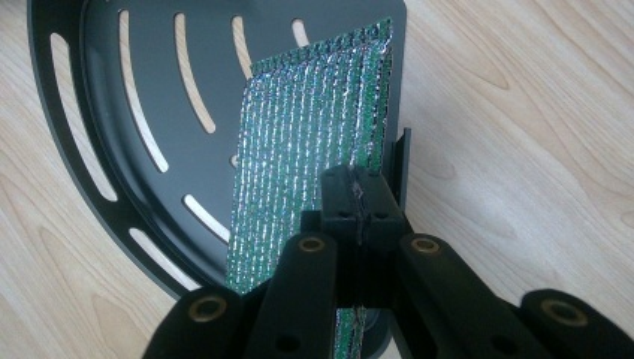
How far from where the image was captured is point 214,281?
0.666 ft

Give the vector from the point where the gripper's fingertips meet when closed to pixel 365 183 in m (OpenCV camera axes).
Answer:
(0.006, -0.005, -0.014)

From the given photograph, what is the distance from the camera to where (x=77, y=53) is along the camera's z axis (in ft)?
0.719

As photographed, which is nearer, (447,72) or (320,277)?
(320,277)

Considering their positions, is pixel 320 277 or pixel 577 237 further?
pixel 577 237

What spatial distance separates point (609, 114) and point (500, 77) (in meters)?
0.068

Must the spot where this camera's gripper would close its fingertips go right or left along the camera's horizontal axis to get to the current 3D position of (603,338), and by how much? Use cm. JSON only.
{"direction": "right", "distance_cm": 3.6}

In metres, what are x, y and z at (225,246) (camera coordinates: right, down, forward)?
(-0.058, 0.043, 0.206)

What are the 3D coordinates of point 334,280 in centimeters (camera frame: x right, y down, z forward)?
(0.3, 1.9, 6.2)

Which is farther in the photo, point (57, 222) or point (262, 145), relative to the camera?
point (57, 222)

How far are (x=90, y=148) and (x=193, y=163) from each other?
0.239 ft

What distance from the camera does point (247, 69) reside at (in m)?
0.215

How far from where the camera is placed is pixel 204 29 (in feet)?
0.720

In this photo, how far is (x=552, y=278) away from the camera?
19.1 centimetres

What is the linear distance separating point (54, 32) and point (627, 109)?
0.357 m

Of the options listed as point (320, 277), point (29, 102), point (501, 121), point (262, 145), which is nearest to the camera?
point (320, 277)

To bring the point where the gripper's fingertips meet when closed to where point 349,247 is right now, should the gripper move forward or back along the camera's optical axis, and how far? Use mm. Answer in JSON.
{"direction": "back", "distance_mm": 31}

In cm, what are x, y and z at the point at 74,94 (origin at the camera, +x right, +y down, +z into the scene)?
(-16.1, -5.6, 21.5)

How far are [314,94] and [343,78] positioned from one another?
0.020 m

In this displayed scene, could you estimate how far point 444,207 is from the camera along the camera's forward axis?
7.83 inches

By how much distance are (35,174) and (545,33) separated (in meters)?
0.348

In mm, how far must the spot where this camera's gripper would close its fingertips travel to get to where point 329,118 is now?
41

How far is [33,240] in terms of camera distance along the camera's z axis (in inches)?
8.56

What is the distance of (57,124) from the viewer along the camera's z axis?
18.3 cm

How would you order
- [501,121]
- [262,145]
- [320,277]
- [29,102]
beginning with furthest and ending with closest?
[29,102] → [501,121] → [262,145] → [320,277]

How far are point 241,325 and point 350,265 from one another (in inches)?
1.34

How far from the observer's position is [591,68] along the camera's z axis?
199mm
